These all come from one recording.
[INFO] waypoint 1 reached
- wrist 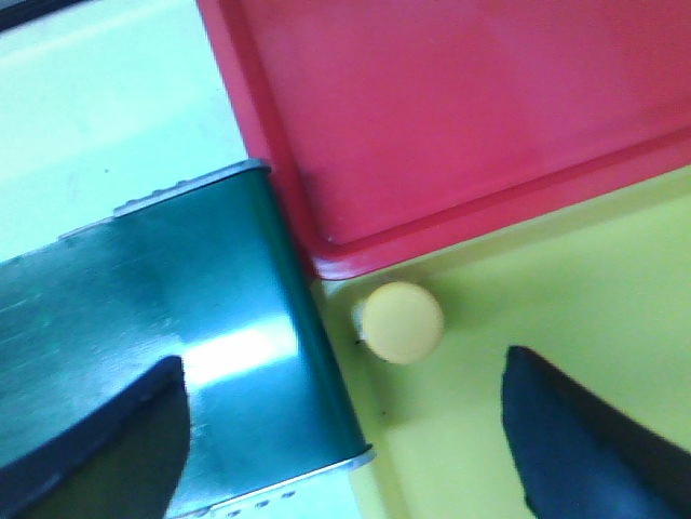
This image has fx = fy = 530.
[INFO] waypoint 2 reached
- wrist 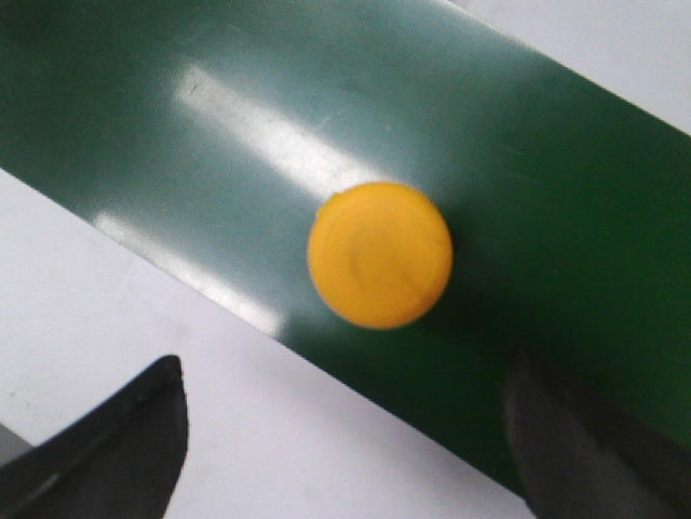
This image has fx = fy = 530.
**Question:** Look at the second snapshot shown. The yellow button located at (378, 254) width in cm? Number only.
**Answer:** 4.4

